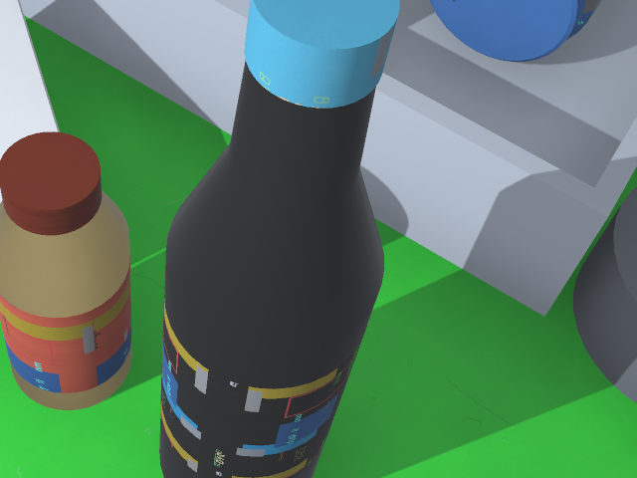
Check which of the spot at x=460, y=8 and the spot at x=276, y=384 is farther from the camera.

the spot at x=460, y=8

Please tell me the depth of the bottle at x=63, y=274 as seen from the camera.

32.1 centimeters

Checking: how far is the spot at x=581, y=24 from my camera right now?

50.1 centimeters

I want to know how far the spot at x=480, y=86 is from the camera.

51.8 centimeters

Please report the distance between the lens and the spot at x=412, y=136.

41.5 centimeters

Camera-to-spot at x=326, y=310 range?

26.1 centimeters

